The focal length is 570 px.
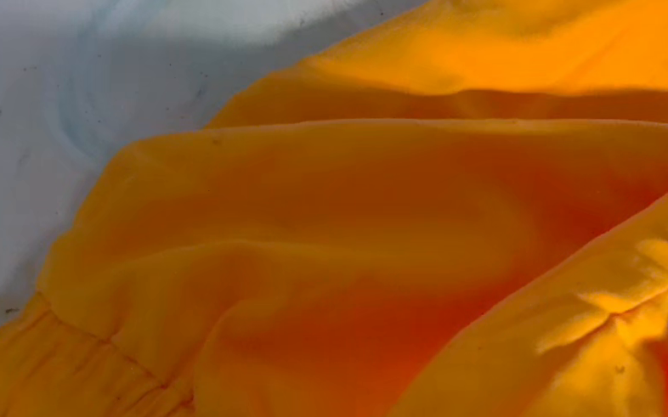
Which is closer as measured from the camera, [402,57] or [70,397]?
[70,397]

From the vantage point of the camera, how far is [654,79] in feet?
0.748

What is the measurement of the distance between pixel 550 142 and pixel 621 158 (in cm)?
2.5

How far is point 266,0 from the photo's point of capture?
0.212 meters

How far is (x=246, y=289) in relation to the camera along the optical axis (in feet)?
0.474

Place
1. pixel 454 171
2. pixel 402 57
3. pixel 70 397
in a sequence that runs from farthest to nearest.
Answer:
1. pixel 402 57
2. pixel 454 171
3. pixel 70 397

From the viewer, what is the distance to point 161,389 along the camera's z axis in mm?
134

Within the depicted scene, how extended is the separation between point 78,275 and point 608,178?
159 millimetres

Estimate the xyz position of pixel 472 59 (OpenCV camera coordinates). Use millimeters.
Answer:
(48, -44, 203)

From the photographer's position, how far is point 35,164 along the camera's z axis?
0.186 m

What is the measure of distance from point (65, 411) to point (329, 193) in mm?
86

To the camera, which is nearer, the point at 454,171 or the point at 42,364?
the point at 42,364

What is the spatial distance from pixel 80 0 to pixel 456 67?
11.7 cm

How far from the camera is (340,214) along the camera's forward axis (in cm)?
16.9

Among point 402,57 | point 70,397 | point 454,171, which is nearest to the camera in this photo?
point 70,397

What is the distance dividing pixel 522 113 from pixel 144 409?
156 millimetres

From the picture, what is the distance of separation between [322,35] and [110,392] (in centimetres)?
13.4

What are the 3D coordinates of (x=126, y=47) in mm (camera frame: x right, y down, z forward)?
(-62, -43, 197)

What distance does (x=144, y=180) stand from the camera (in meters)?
0.167

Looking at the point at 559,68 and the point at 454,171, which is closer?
the point at 454,171

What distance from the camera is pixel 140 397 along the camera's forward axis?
0.133 m

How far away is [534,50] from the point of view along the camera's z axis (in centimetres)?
20.9

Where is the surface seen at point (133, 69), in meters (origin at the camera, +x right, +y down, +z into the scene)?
(-0.061, -0.037, 0.197)
